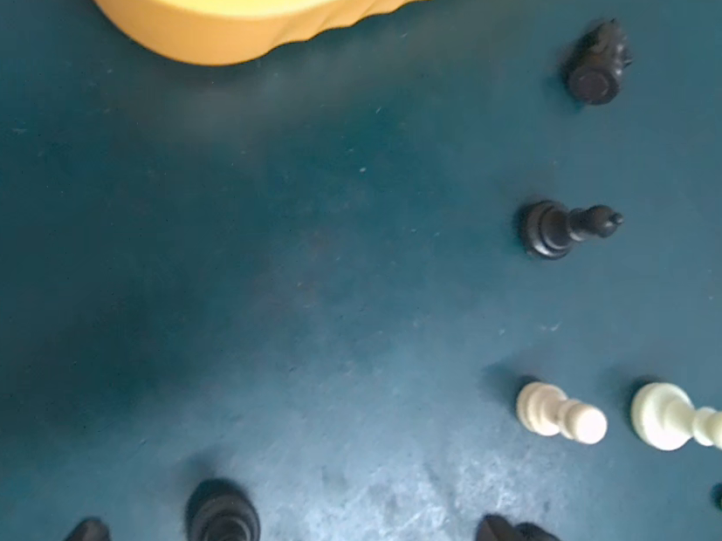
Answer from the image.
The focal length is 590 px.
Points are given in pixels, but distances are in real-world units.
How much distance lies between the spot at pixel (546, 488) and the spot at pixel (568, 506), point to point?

about 0.010 m

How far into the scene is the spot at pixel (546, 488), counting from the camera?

about 0.209 m

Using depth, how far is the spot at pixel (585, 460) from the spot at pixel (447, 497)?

about 0.052 m

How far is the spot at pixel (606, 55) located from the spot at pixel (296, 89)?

about 0.110 m

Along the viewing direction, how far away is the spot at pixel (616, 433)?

about 0.220 m

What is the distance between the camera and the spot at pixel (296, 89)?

about 0.186 m

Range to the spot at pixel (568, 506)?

about 0.212 m

